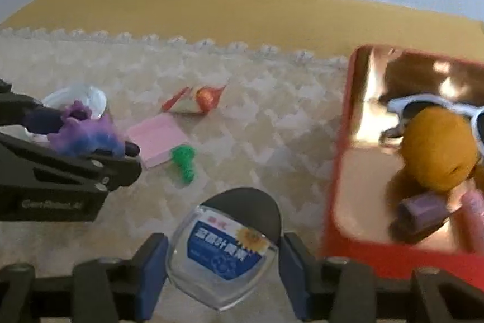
### Versus the blue label, is the yellow cloth at column 319, row 22 further right or further left in the image?
right

### When the blue label is moved to the yellow cloth at column 319, row 22, is the motion up or down in the image?
up

### If someone dragged the blue label to the yellow cloth at column 319, row 22, would that drag bring the object closer to the camera or farther from it?
farther

